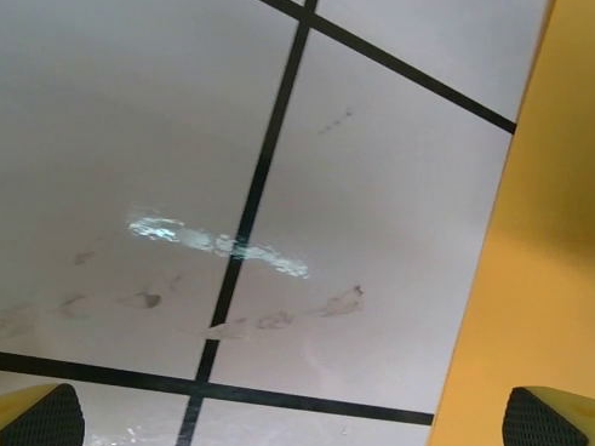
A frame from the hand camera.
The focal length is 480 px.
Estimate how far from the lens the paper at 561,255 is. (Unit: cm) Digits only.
17.8

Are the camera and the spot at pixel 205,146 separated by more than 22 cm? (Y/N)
N

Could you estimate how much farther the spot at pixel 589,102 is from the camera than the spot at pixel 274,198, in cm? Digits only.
5.3

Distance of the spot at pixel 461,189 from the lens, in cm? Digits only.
15.4

